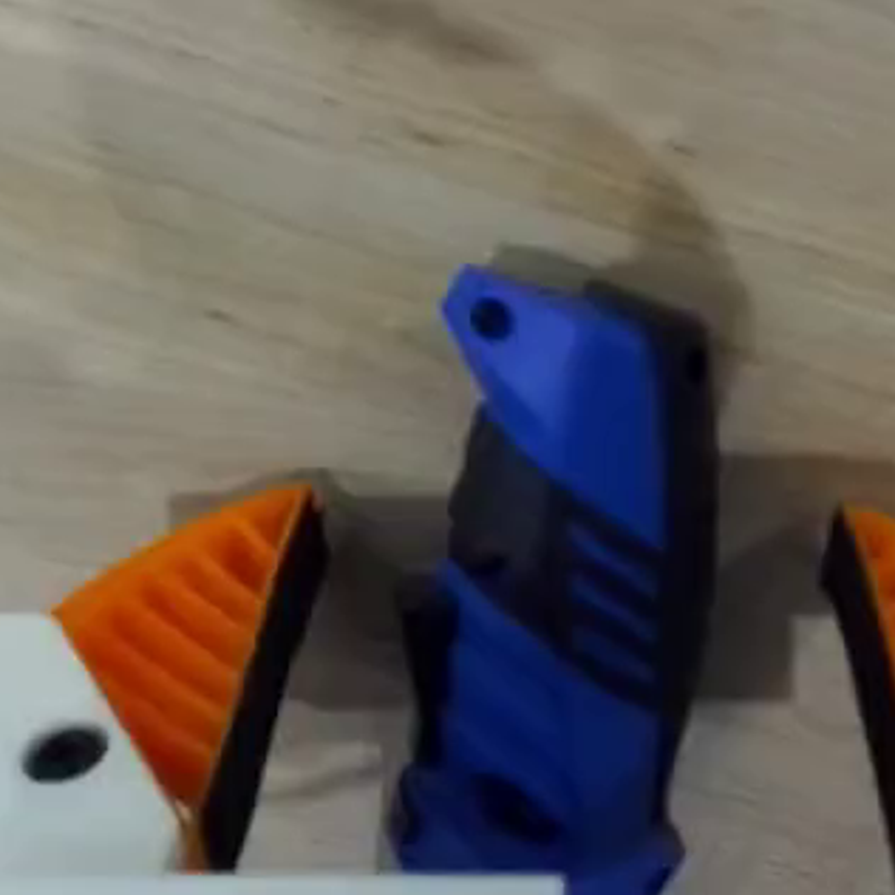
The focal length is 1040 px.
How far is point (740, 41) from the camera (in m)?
0.184
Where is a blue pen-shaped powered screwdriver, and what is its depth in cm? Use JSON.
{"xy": [567, 616], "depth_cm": 17.3}
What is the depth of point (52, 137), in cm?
18.6
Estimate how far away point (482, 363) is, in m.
0.179
